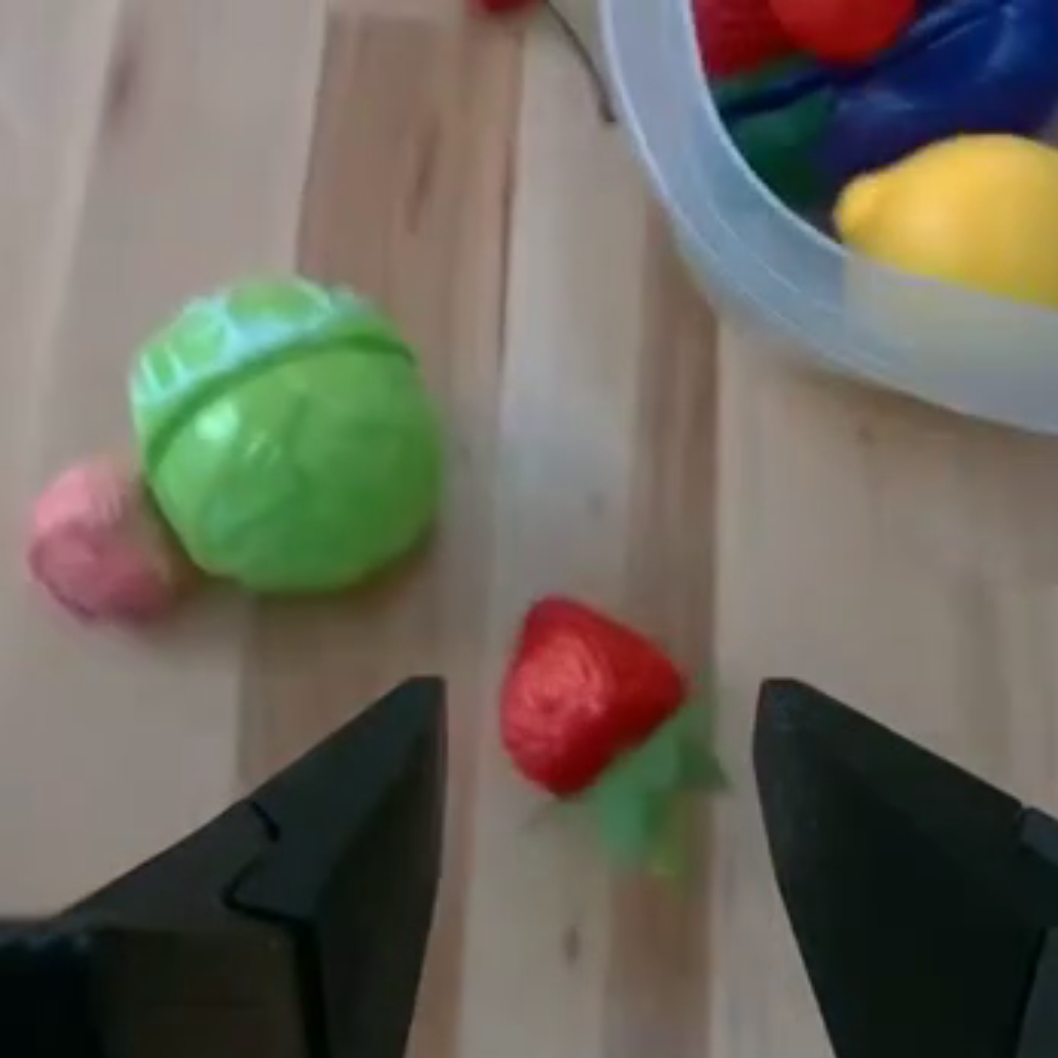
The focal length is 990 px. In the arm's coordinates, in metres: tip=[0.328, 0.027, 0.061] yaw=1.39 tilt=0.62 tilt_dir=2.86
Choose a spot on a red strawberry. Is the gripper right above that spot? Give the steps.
Red strawberry: at (586, 699)
Going straight down, the gripper lands at: (578, 759)
Gap right in the picture ≈ 0.001 m
Gap up in the picture ≈ 0.008 m
Picture right, in the arm's axes = (cos(yaw), sin(yaw)) = (cos(1.39), sin(1.39)) = (0.180, 0.984)
Picture up, in the arm's axes = (-sin(yaw), cos(yaw)) = (-0.984, 0.180)
Move = gap right × picture right + gap up × picture up = 0.001 × (0.180, 0.984) + 0.008 × (-0.984, 0.180) = (-0.008, 0.002) m
Target = tip + move = (0.328, 0.027) + (-0.008, 0.002) = (0.320, 0.029) m
Length of the move = √((-0.008)² + 0.002²) = 0.008 m
Lined up (within 0.02 m)? 0.008 < 0.02, so yes
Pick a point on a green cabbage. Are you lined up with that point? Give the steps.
Green cabbage: at (288, 434)
Going straight down, the gripper lands at: (578, 759)
Gap right in the picture ≈ -0.044 m
Gap up in the picture ≈ 0.046 m
Picture right, in the arm's axes = (cos(yaw), sin(yaw)) = (cos(1.39), sin(1.39)) = (0.180, 0.984)
Picture up, in the arm's axes = (-sin(yaw), cos(yaw)) = (-0.984, 0.180)
Move = gap right × picture right + gap up × picture up = -0.044 × (0.180, 0.984) + 0.046 × (-0.984, 0.180) = (-0.053, -0.035) m
Target = tip + move = (0.328, 0.027) + (-0.053, -0.035) = (0.275, -0.008) m
Length of the move = √((-0.053)² + (-0.035)²) = 0.064 m
Lined up (within 0.02 m)? 0.064 ≥ 0.02, so no
